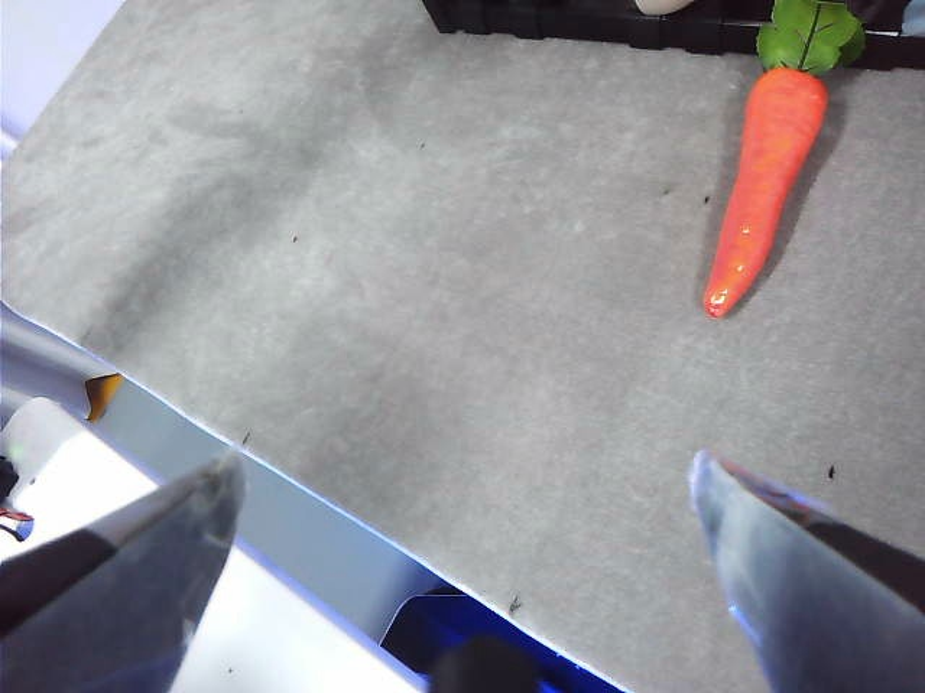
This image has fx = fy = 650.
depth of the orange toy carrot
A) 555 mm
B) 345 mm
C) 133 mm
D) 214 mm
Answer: B)
